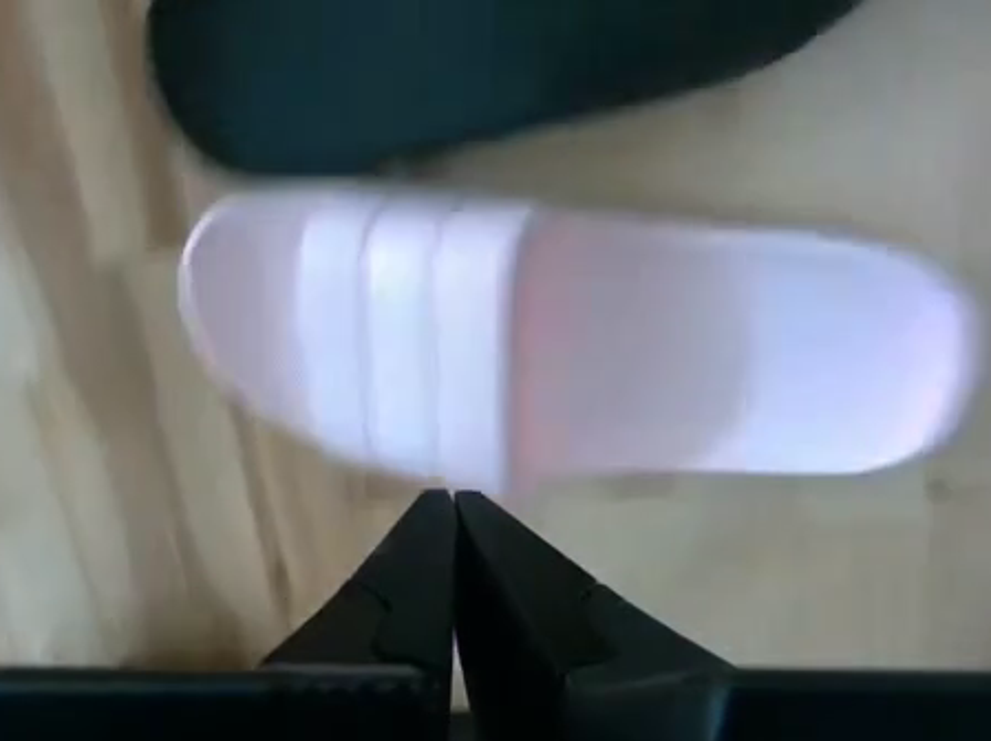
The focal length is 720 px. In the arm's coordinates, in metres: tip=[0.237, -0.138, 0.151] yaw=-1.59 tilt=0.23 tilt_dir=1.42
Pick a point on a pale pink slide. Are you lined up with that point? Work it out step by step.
Pale pink slide: pixel (504, 345)
Spot straight below the gripper: (524, 334)
Offset right in the image ≈ -0.006 m
Offset up in the image ≈ -0.002 m
Image right, in the arm's axes = (cos(yaw), sin(yaw)) = (cos(-1.59), sin(-1.59)) = (-0.019, -1.000)
Image up, in the arm's axes = (-sin(yaw), cos(yaw)) = (1.000, -0.019)
Move = offset right × image right + offset up × image up = -0.006 × (-0.019, -1.000) + (-0.002) × (1.000, -0.019) = (-0.002, 0.006) m
Goal = tip + move = (0.237, -0.138) + (-0.002, 0.006) = (0.235, -0.132) m
Length of the move = √((-0.002)² + 0.006²) = 0.006 m
Lined up (within 0.02 m)? 0.006 < 0.02, so yes
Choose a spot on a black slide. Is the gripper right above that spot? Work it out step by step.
Black slide: pixel (316, 87)
Spot straight below the gripper: (524, 334)
Offset right in the image ≈ -0.070 m
Offset up in the image ≈ 0.078 m
Image right, in the arm's axes = (cos(yaw), sin(yaw)) = (cos(-1.59), sin(-1.59)) = (-0.019, -1.000)
Image up, in the arm's axes = (-sin(yaw), cos(yaw)) = (1.000, -0.019)
Move = offset right × image right + offset up × image up = -0.070 × (-0.019, -1.000) + 0.078 × (1.000, -0.019) = (0.079, 0.069) m
Goal = tip + move = (0.237, -0.138) + (0.079, 0.069) = (0.316, -0.069) m
Length of the move = √(0.079² + 0.069²) = 0.105 m
Lined up (within 0.02 m)? 0.105 ≥ 0.02, so no
